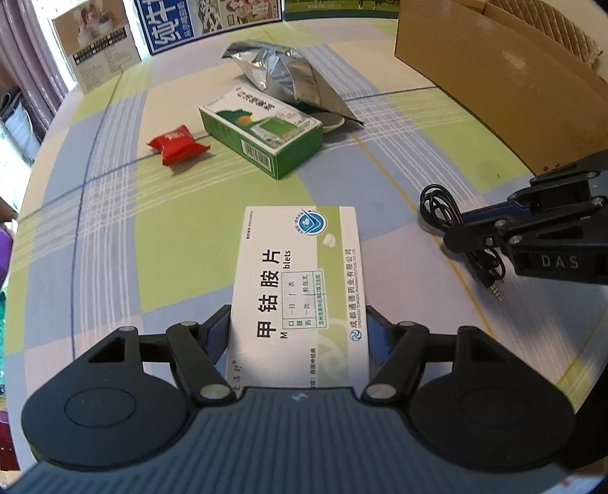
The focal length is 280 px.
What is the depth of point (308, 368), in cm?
12.6
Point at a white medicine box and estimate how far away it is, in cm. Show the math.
Position in the image: (300, 288)
Edge pixels: (231, 300), (364, 300)
Span in the image = 364 − 231 = 133 px
True span ≈ 7.0 cm
Depth = focal length × true span / span in the image = 280 × 7.0 / 133 = 14.7 cm
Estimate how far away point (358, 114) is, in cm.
27.9
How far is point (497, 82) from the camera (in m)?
0.222
